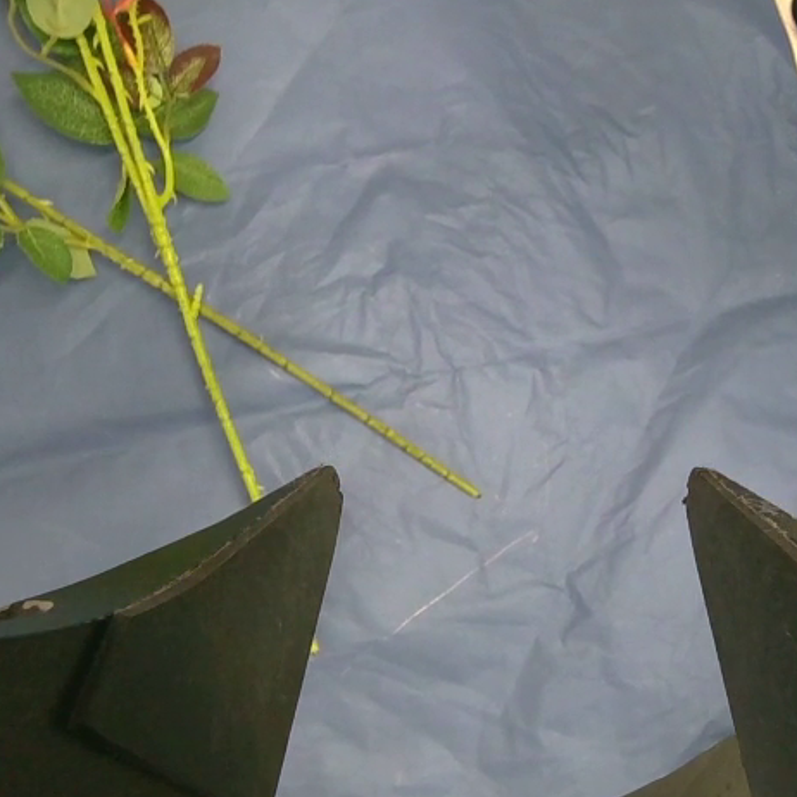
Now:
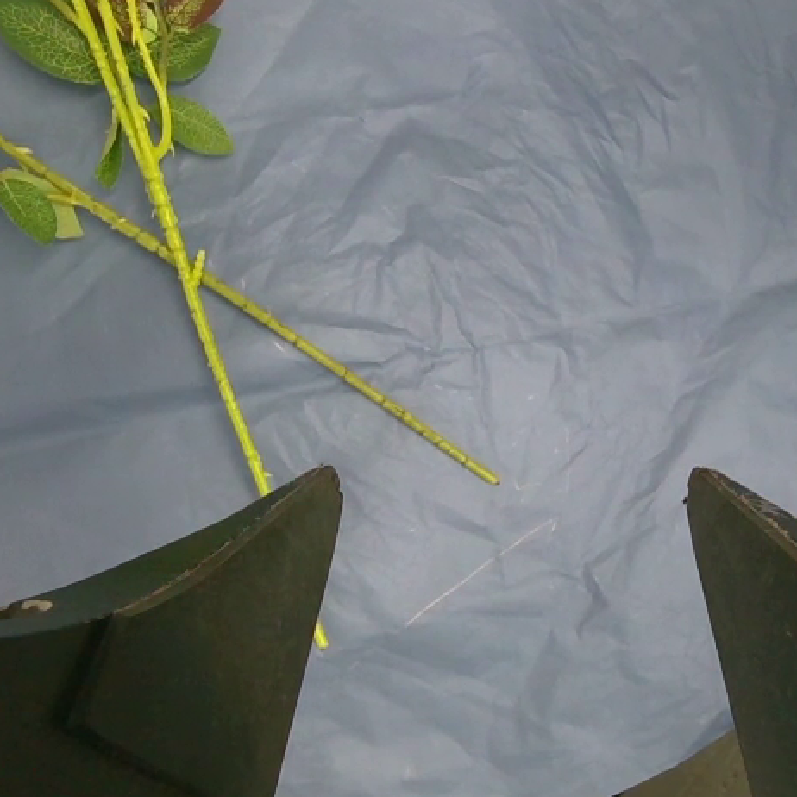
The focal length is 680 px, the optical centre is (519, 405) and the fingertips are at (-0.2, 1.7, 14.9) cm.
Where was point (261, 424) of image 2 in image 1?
[255, 443]
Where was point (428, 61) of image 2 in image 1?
[405, 113]
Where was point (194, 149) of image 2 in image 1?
[194, 197]
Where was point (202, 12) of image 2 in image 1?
[200, 79]
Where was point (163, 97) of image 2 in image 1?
[166, 153]
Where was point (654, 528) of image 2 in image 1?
[634, 539]
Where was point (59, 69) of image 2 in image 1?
[77, 133]
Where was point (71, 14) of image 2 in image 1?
[88, 87]
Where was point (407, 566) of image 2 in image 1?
[395, 576]
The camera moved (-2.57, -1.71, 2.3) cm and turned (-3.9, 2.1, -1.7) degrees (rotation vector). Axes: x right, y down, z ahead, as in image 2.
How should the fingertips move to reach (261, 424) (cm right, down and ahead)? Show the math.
Match in image 1: (255, 443)
Lens distortion: small
Corrected for the turn = (255, 443) rotated by (3.9, -2.1, 1.7) degrees = (226, 389)
Shift in x = 226 - 261 = -35 px
Pixels from centre = 226 - 519 = -293 px
Depth = (focal length × move right - pixels from centre × move ahead) / shift = (680 × (-2.57) - (-293) × 2.3) / (-35) = (-1747.6 - (-673.9)) / (-35) = -1073.7 / (-35) = 30.7 cm
Right of the camera = (x - centre x) × depth / focal length = (261 - 519) × 30.7 / 680 = -11.6 cm
Down from the camera = (y - centre y) × depth / focal length = (424 - 405) × 30.7 / 680 = 0.9 cm
Offset = (right, down, depth) - fingertips = (-11.6, 0.9, 30.7) - (-0.2, 1.7, 14.9) = (-11.4, -0.8, 15.8) cm
Would closing now pinch that exact spot? no
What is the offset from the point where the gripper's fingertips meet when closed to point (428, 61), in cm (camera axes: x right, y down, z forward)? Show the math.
Match in image 1: (405, 113)
Lens distortion: small
Corrected for the turn = (405, 113) rotated by (3.9, -2.1, 1.7) degrees = (385, 50)
Shift in x = 385 - 428 = -43 px
Pixels from centre = 385 - 519 = -134 px
Depth = (focal length × move right - pixels from centre × move ahead) / shift = (680 × (-2.57) - (-134) × 2.3) / (-43) = (-1747.6 - (-308.2)) / (-43) = -1439.4 / (-43) = 33.5 cm
Right of the camera ≈ -4.5 cm
Down from the camera ≈ -17.1 cm
Offset = (right, down, depth) - fingertips = (-4.5, -17.1, 33.5) - (-0.2, 1.7, 14.9) = (-4.3, -18.8, 18.6) cm
Would closing now pinch that exact spot? no
